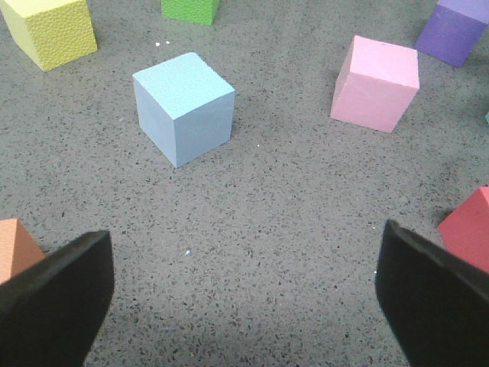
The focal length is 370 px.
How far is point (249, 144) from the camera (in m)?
0.347
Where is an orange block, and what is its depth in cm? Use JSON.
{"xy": [21, 252], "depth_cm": 21.3}
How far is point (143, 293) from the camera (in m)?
0.256
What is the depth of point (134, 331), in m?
0.241
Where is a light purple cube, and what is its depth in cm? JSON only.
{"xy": [457, 23], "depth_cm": 42.7}
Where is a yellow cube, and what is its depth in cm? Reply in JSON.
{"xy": [53, 30], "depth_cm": 35.4}
